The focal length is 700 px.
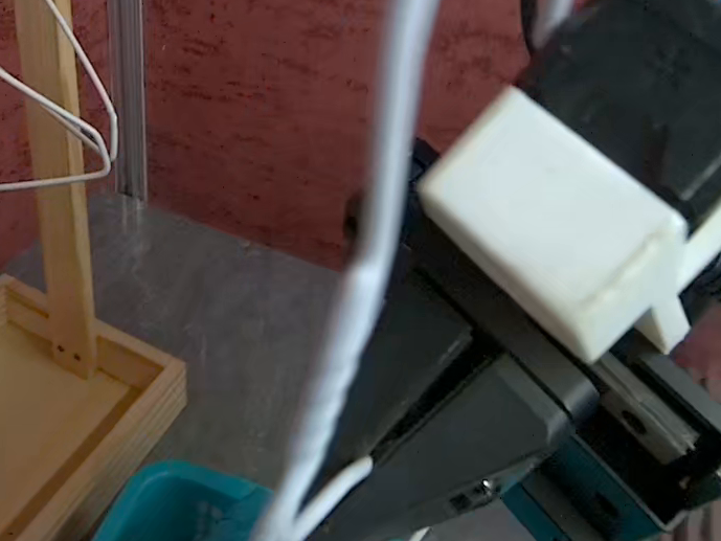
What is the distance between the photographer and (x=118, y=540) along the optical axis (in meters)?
0.47

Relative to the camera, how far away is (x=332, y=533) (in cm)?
16.8

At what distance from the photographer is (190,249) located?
2.899 ft

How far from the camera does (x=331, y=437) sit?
0.559 feet

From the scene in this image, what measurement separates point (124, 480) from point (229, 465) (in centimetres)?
9.6

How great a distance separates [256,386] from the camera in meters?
0.73

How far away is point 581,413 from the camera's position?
0.552ft

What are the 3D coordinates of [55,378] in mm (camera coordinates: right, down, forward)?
(-308, 101, 680)

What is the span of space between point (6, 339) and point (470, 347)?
663 millimetres

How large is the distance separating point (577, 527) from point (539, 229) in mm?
121

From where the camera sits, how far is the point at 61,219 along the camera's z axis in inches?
23.19

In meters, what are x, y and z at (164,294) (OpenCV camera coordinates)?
(-0.234, 0.026, 0.811)

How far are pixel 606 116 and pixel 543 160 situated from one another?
10 millimetres

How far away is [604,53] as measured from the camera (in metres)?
0.11

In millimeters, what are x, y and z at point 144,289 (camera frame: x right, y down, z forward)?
(-260, 20, 814)

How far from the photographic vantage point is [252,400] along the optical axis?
2.351 feet

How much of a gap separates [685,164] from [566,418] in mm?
75

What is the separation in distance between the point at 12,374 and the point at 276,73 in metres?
0.44
